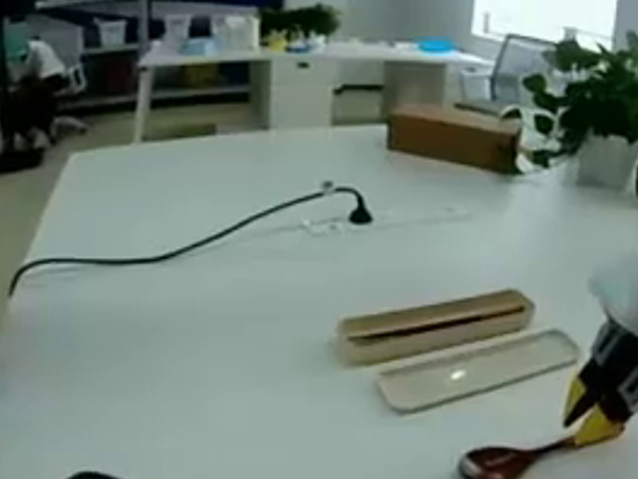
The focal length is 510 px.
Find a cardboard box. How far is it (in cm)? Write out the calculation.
Position in the image: (433, 131)
Edges: (389, 121), (516, 149)
Span in the image = √((516 - 389)² + (149 - 121)²) = 130 px
Actual span ≈ 30.1 cm
Distance from the camera = focal length · actual span / span in the image = 510 · 30.1 / 130 = 118.1 cm
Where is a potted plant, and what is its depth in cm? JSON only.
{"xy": [610, 102], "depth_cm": 103.2}
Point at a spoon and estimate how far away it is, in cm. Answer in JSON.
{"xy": [491, 465], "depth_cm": 39.3}
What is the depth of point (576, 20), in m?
3.309
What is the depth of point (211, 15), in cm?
496.5
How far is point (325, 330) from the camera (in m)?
0.567
